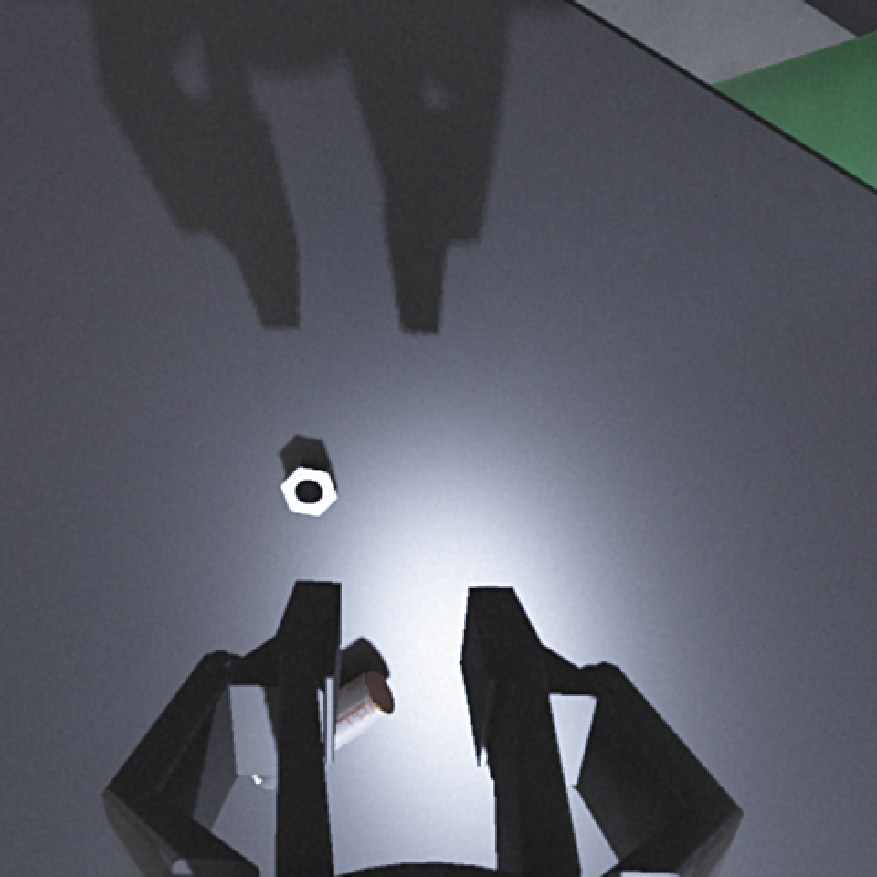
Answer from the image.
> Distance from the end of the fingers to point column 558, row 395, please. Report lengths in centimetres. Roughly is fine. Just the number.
9
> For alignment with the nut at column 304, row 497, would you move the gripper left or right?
left
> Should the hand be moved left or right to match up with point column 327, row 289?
left
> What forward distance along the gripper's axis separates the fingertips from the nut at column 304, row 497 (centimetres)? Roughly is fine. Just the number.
6
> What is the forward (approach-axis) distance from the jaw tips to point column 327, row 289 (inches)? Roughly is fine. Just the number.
3
